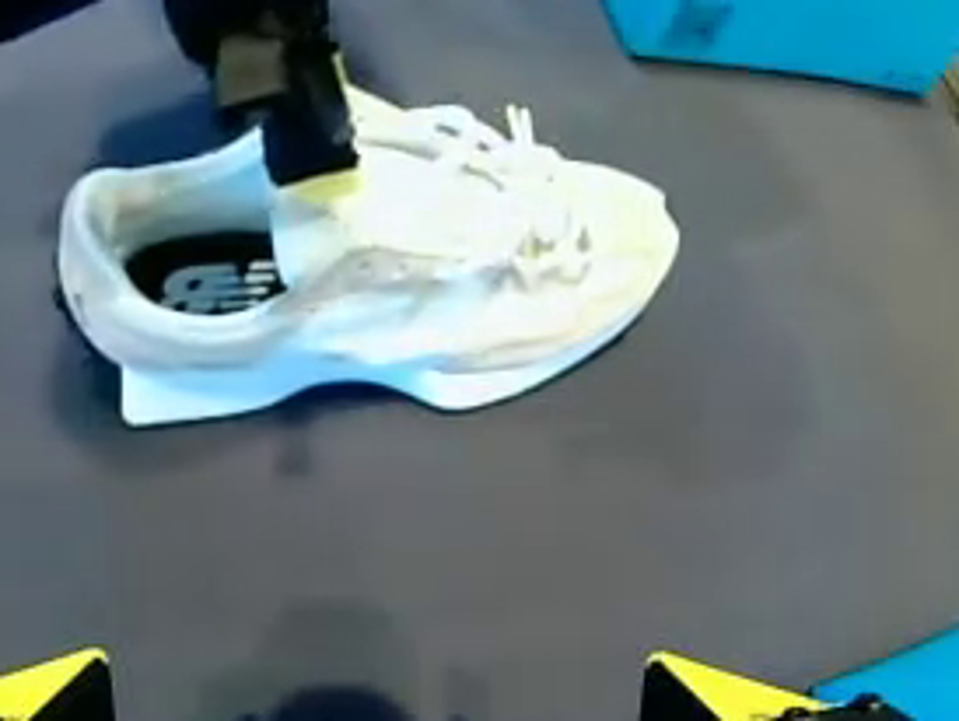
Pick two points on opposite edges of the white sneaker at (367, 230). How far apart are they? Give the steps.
Real size ≈ 12.4 cm
Edges: (360, 92), (375, 382)
Apparent size = √((375 - 360)² + (382 - 92)²) = 290 px
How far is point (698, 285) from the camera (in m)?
0.39
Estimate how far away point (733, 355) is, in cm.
37.4
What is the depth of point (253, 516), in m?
0.33
